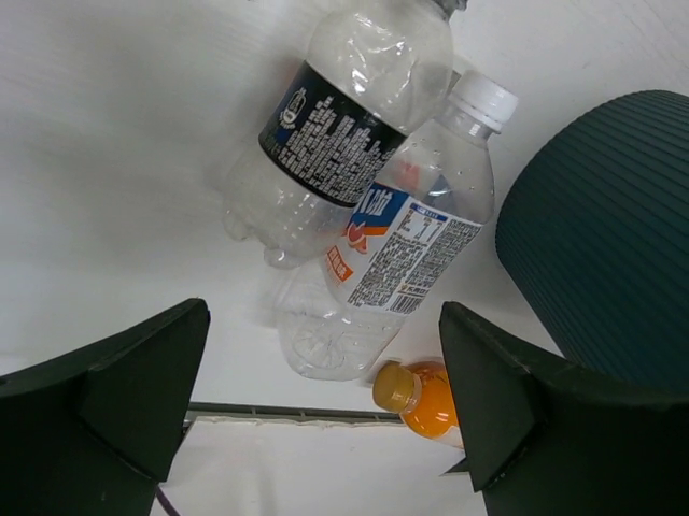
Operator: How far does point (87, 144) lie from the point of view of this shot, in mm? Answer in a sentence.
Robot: Seen from the camera, point (87, 144) lies at a depth of 200 millimetres.
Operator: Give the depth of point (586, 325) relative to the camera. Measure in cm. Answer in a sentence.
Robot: Point (586, 325) is at a depth of 22.5 centimetres.
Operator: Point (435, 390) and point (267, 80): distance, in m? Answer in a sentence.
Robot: The Euclidean distance from point (435, 390) to point (267, 80) measures 0.289 metres.
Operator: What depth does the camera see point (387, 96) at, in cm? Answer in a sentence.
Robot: From the lens, point (387, 96) is about 16.8 centimetres away.
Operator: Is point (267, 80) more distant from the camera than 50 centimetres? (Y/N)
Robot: N.
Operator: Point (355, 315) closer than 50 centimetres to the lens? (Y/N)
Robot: Y.
